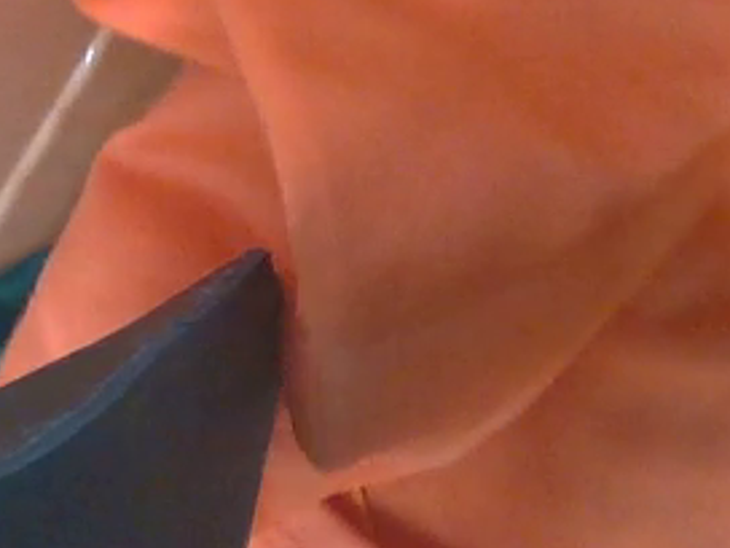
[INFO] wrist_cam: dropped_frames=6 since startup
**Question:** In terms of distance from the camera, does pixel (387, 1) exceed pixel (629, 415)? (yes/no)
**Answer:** No

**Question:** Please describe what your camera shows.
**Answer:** A close-up of draped orange fabric fills most of the view, with a dark gripper finger touching or near it at the lower left.

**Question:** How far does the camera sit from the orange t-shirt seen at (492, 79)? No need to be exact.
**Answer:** Around 5 in

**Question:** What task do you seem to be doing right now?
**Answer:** I seem to be handling a piece of fabric, perhaps to pick it up or fold it.

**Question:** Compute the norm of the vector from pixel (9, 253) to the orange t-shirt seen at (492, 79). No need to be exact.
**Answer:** Around 5 in

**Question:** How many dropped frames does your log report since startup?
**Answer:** The log reports 6 dropped frames since startup.

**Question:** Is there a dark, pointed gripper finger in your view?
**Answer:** Yes, at the lower left.

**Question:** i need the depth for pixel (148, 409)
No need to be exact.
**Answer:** Around 4 in

